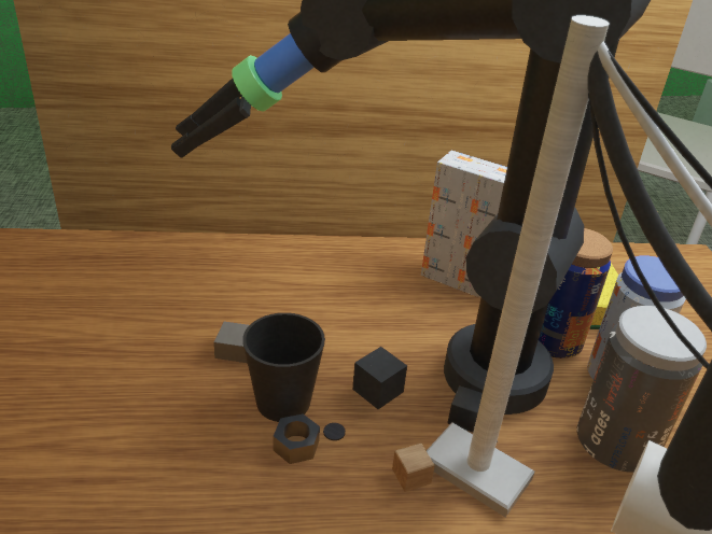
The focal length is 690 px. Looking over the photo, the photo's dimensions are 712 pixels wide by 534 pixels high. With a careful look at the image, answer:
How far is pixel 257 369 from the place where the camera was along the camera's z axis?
2.073 ft

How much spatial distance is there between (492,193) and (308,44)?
0.261 metres

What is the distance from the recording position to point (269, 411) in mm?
668

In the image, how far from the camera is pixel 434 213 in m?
0.836

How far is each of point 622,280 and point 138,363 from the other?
0.506 m

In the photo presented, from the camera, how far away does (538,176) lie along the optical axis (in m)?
0.458

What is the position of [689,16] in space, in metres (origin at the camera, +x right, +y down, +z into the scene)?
(0.965, -0.724, 1.960)

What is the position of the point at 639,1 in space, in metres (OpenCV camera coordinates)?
(0.202, -0.189, 0.485)

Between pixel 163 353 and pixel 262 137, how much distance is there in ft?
1.716

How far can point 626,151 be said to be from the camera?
16.54 inches

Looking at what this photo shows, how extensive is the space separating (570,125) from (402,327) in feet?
1.365

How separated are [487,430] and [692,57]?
6.009 feet

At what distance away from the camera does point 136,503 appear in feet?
1.945

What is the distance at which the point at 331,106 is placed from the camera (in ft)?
3.730

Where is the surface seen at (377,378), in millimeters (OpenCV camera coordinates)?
(21, 110, 680)

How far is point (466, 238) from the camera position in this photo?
2.720ft

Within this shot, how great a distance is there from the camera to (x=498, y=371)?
55.4cm

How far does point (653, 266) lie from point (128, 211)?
89.3cm
